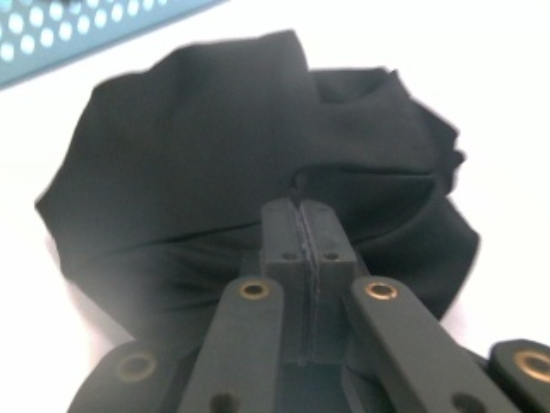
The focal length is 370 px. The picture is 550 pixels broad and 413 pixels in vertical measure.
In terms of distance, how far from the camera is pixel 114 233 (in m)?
0.14

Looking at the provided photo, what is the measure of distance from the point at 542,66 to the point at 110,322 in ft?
0.96

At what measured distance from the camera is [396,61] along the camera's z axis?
0.874ft

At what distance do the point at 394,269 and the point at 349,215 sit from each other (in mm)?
24

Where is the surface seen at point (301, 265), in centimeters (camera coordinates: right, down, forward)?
(0.5, 1.2, 7.9)

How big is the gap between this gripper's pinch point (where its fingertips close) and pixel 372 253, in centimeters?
3.6

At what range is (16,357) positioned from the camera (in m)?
0.14

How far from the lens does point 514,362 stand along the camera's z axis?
5.5 cm

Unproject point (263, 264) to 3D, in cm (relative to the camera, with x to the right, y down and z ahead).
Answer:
(-0.2, 1.2, 8.1)

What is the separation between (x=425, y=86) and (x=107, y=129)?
193mm

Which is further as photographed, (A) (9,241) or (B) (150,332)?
(A) (9,241)

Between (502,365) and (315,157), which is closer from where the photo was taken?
(502,365)

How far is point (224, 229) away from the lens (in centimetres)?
13.8

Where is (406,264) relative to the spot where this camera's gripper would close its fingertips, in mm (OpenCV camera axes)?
(41, 14, 19)

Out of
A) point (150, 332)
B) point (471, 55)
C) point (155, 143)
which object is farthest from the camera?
point (471, 55)

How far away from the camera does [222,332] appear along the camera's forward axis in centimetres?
5.9

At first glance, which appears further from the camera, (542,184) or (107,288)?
(542,184)

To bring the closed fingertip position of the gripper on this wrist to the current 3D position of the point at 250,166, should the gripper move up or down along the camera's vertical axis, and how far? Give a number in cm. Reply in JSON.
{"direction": "up", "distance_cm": 2.4}

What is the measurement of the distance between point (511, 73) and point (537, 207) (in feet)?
0.39

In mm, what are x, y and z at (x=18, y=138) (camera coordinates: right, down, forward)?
(-169, -45, 238)

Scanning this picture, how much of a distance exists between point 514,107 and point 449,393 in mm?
225

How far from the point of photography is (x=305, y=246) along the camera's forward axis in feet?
0.28

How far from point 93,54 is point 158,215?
23.9cm

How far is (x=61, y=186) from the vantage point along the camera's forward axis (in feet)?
0.55

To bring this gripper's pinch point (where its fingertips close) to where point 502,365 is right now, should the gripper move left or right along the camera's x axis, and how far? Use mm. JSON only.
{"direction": "right", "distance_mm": 28}

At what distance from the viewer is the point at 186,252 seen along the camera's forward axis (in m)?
0.13

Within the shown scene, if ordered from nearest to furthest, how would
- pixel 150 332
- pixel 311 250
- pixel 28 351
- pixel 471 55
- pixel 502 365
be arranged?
pixel 502 365 → pixel 311 250 → pixel 150 332 → pixel 28 351 → pixel 471 55
